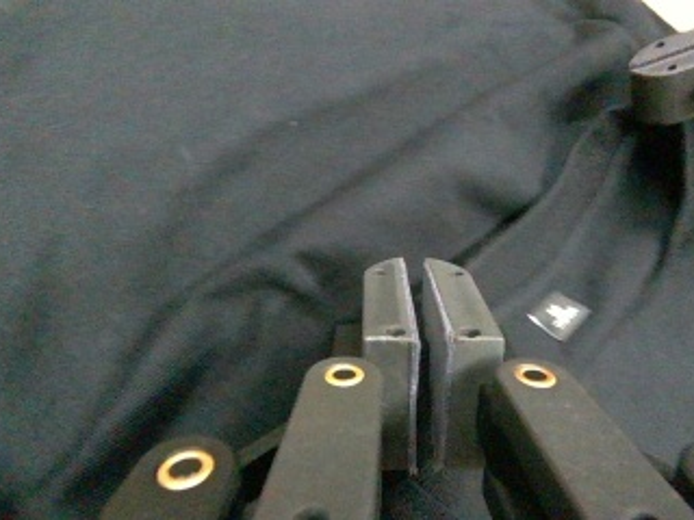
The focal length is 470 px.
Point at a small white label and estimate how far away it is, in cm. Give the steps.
Position in the image: (560, 315)
Endpoints: (544, 299), (576, 331)
Apparent size = √((576 − 544)² + (331 − 299)²) = 45 px
Physical size ≈ 1.6 cm
Depth = focal length × physical size / apparent size = 470 × 1.6 / 45 = 16.7 cm
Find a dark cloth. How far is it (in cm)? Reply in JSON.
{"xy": [181, 157], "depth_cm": 16.1}
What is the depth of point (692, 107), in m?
0.163
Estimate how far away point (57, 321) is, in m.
0.129
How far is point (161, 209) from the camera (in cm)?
15.1
